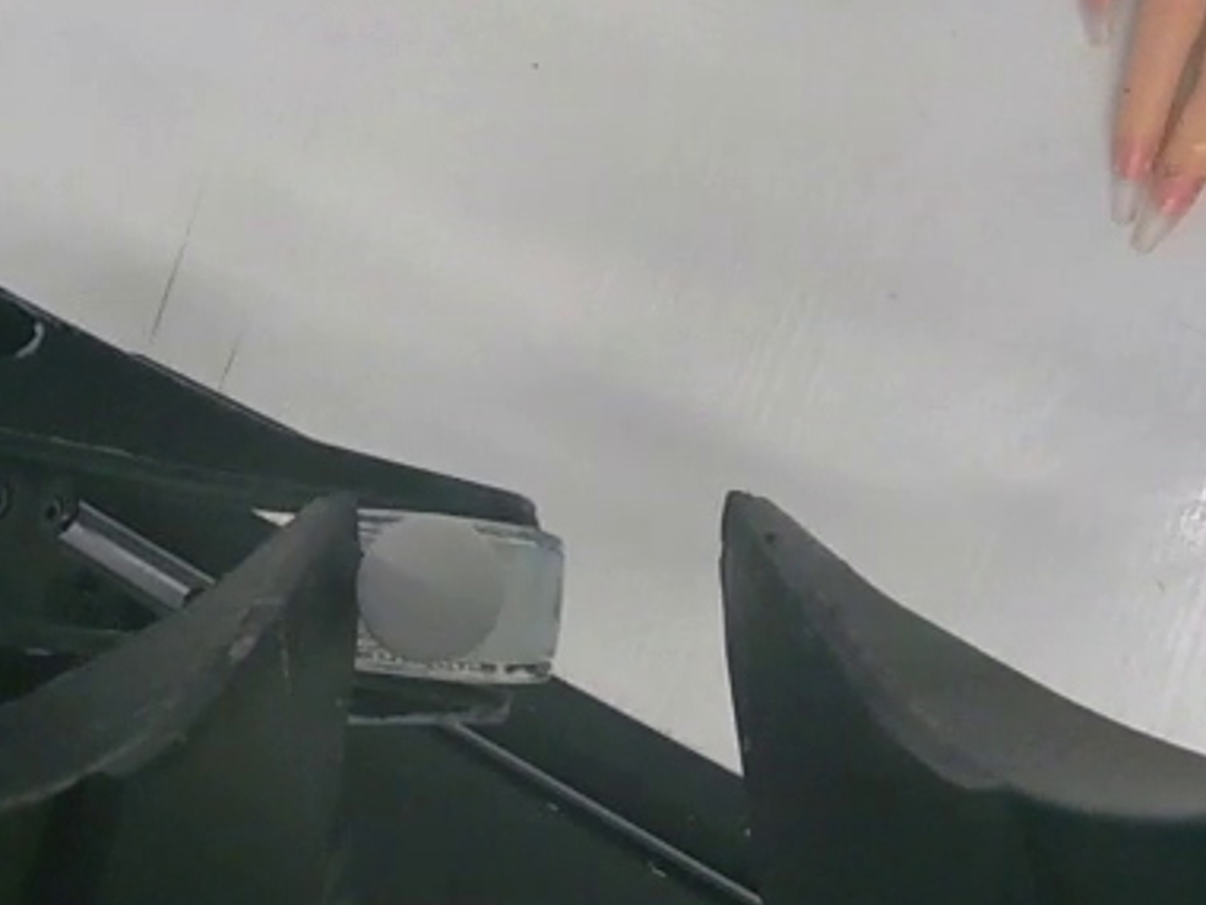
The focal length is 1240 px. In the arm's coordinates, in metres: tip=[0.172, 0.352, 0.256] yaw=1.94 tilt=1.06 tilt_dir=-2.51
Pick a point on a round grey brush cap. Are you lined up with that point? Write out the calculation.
Round grey brush cap: pixel (432, 580)
Where the gripper would land if it went straight down: (890, 531)
Offset right in the image ~ -0.013 m
Offset up in the image ~ -0.007 m
Image right, in the arm's axes = (cos(yaw), sin(yaw)) = (cos(1.94), sin(1.94)) = (-0.361, 0.933)
Image up, in the arm's axes = (-sin(yaw), cos(yaw)) = (-0.933, -0.361)
Move = offset right * image right + offset up * image up = -0.013 * (-0.361, 0.933) + (-0.007) * (-0.933, -0.361) = (0.011, -0.010) m
Goal = tip + move = (0.172, 0.352) + (0.011, -0.010) = (0.183, 0.342) m
Length of the move = sqrt(0.011**2 + (-0.010)**2) = 0.015 m
Lined up (within 0.02 m)? 0.015 < 0.02, so yes
